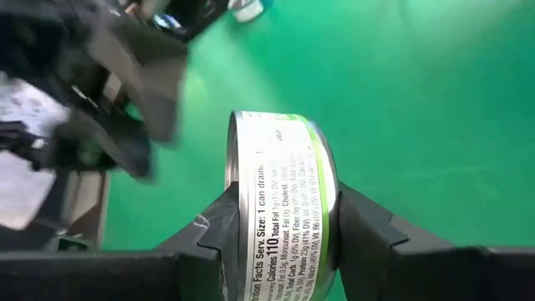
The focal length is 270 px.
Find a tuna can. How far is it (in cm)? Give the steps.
Location: (281, 167)
Endpoints: (239, 206), (337, 206)
Apparent size = 337 - 239 = 98 px
Physical size: about 3.2 cm
Distance from the camera = focal length * physical size / apparent size = 270 * 3.2 / 98 = 8.8 cm
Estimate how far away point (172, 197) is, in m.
0.334
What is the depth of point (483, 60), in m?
0.217
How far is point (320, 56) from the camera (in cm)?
33.4
